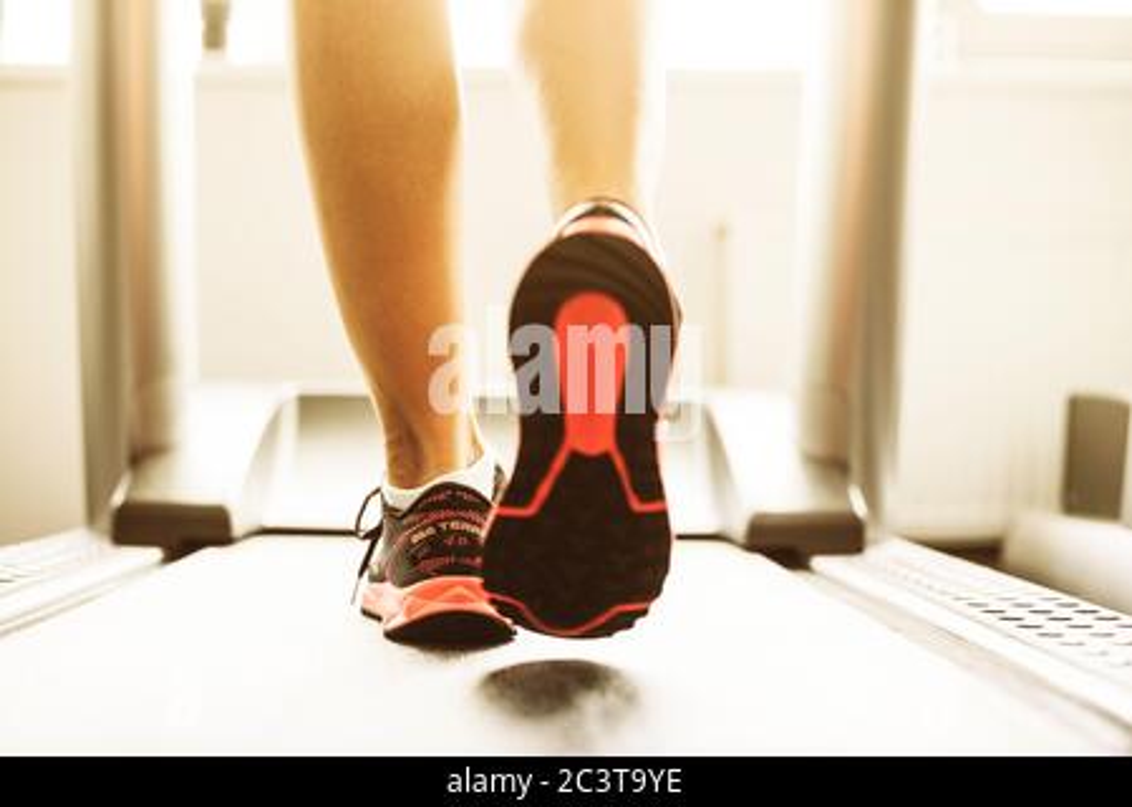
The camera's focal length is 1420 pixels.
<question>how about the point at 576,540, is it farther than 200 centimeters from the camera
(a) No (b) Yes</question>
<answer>(a)</answer>
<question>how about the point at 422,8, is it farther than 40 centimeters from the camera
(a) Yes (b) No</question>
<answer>(a)</answer>
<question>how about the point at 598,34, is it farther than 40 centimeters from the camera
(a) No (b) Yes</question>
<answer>(b)</answer>
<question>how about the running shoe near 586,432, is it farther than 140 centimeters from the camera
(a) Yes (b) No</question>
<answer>(b)</answer>
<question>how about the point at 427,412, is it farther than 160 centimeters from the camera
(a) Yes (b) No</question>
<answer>(b)</answer>
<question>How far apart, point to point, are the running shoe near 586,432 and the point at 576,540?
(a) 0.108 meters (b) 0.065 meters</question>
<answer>(b)</answer>
